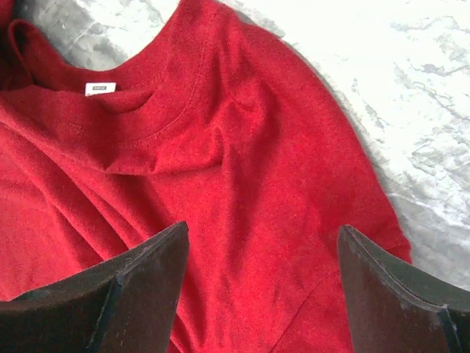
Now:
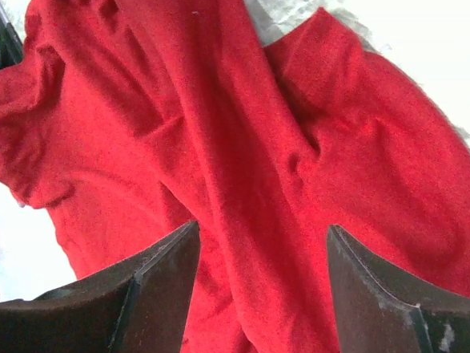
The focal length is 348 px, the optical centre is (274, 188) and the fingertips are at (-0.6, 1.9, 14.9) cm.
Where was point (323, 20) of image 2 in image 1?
[194, 0]
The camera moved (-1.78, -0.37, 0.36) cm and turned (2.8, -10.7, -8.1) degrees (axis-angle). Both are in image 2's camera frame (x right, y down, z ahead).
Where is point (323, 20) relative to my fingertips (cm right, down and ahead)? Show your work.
Same point in image 1: (194, 0)
Lens distortion: small
With the camera's turn undone = (194, 0) rotated by (-2.8, 10.7, 8.1) degrees = (286, 20)
Shift in x = 286 - 323 = -37 px
Pixels from centre = 286 - 274 = 12 px
Depth = (focal length * move right - pixels from centre * move ahead) / shift = (348 * (-1.78) - 12 * 0.36) / (-37) = (-619.44 - 4.32) / (-37) = -623.76 / (-37) = 16.9 cm
Right of the camera = (x - centre x) * depth / focal length = (323 - 274) * 16.9 / 348 = 2.4 cm
Down from the camera = (y - centre y) * depth / focal length = (20 - 188) * 16.9 / 348 = -8.2 cm
From the fingertips = (right, down, depth) - fingertips = (2.4, -8.2, 16.9) - (-0.6, 1.9, 14.9) = (3.0, -10.1, 2.0) cm
Between the fingers? no
